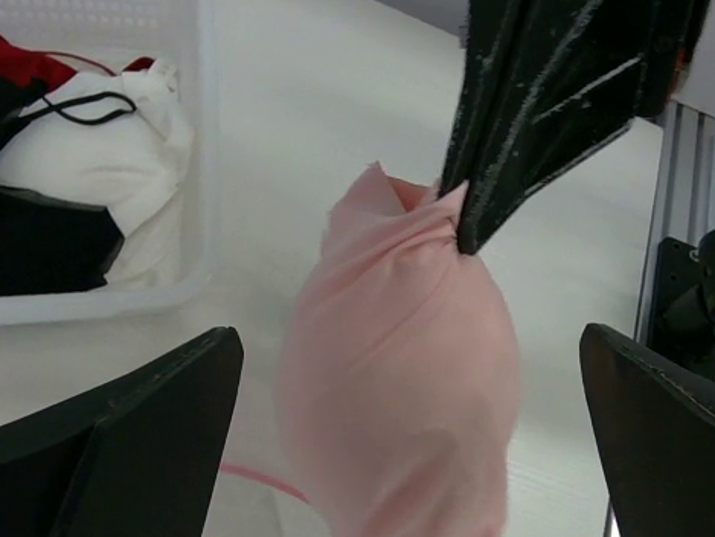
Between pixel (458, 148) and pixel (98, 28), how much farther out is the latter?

16 inches.

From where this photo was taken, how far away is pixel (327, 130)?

23 inches.

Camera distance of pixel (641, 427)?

4 inches.

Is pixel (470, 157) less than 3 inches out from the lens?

Nope.

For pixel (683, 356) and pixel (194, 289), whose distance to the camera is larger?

Pixel (683, 356).

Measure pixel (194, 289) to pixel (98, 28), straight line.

13 inches.

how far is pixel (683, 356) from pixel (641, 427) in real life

19 inches.

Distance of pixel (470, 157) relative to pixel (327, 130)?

18 inches.

